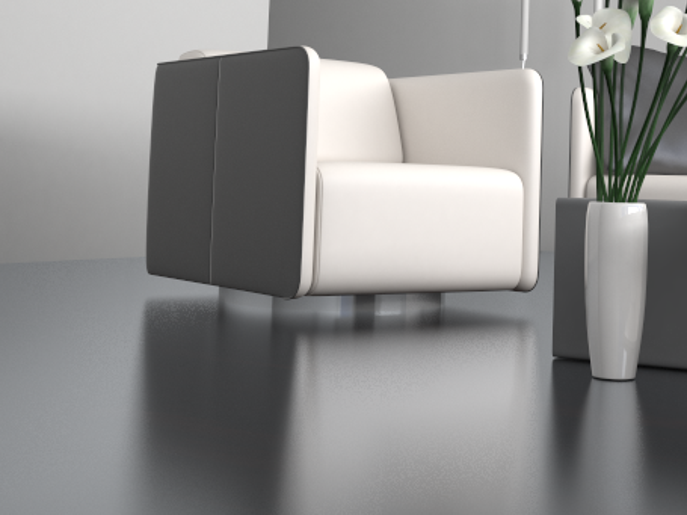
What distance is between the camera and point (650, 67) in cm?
431

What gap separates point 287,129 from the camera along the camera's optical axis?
3.25 metres

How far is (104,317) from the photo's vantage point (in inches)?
126

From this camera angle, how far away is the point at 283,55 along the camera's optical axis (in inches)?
129

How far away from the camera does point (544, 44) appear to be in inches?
271

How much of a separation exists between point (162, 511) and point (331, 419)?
1.83 ft

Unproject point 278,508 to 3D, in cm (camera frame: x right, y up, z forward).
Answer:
(-6, -25, 142)

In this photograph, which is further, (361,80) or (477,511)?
(361,80)

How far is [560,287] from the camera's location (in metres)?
2.62

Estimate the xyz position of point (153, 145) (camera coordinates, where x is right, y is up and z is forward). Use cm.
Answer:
(-55, 33, 389)

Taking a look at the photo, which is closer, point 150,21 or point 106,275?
point 106,275

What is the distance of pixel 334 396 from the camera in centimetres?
213

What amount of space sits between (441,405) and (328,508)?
0.67m

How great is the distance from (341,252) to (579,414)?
1332mm

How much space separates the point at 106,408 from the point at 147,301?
166 centimetres

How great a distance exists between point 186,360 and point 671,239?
0.93 meters

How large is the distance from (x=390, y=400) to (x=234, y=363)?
468 mm

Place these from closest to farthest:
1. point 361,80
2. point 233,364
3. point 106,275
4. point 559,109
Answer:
point 233,364, point 361,80, point 106,275, point 559,109

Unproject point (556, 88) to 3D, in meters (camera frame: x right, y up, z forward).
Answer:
(1.11, 0.88, 6.87)

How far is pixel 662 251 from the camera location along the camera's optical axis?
251 cm

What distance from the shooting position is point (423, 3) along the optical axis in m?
7.29

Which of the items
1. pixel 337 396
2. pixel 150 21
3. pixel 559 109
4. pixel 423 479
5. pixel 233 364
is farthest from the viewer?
pixel 559 109

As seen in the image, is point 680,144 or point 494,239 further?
point 680,144
